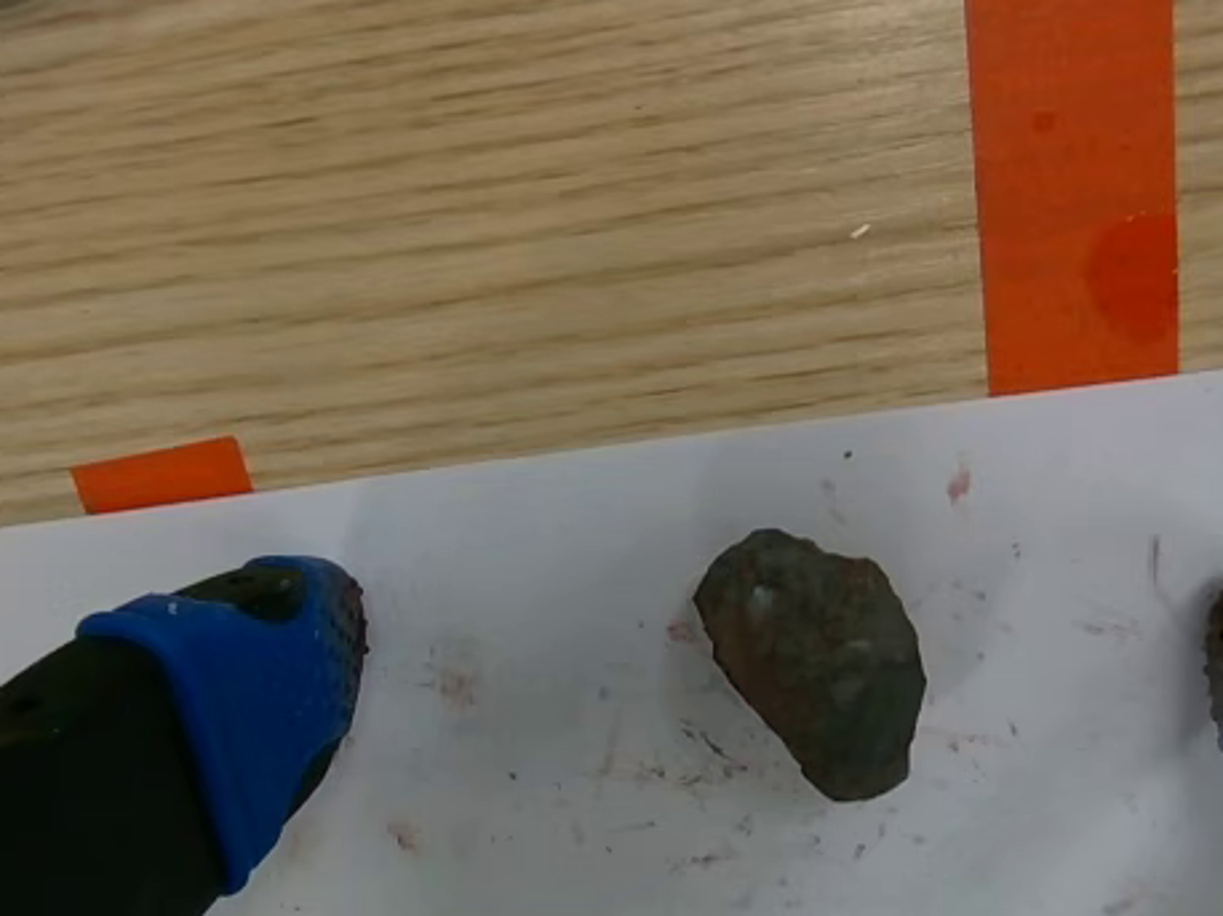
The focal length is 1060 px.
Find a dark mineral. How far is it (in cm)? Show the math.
Location: (813, 636)
Opposite edges: (748, 539), (906, 776)
Size in the image = √((906 - 748)² + (776 - 539)²) = 285 px
Actual size ≈ 3.1 cm
Depth = focal length · actual size / size in the image = 1060 · 3.1 / 285 = 11.5 cm
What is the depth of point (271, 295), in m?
0.11
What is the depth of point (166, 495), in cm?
12.0
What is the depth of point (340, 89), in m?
0.11
